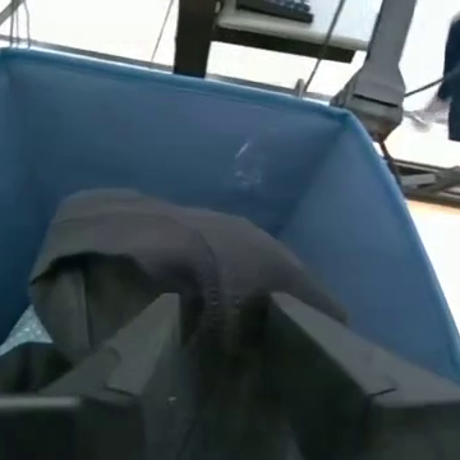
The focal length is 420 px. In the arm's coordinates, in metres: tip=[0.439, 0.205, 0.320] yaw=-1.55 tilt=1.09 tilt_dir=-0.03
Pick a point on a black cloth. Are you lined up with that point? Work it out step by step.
Black cloth: pixel (220, 300)
Going straight down, the gripper lands at: (216, 318)
Offset right in the picture ≈ 0.001 m
Offset up in the picture ≈ 0.005 m
Picture right, in the arm's axes = (cos(yaw), sin(yaw)) = (cos(-1.55), sin(-1.55)) = (0.021, -1.000)
Picture up, in the arm's axes = (-sin(yaw), cos(yaw)) = (1.000, 0.021)
Move = offset right × picture right + offset up × picture up = 0.001 × (0.021, -1.000) + 0.005 × (1.000, 0.021) = (0.005, -0.001) m
New position = tip + move = (0.439, 0.205) + (0.005, -0.001) = (0.444, 0.204) m
Length of the move = √(0.005² + (-0.001)²) = 0.005 m
Lined up (within 0.02 m)? 0.005 < 0.02, so yes
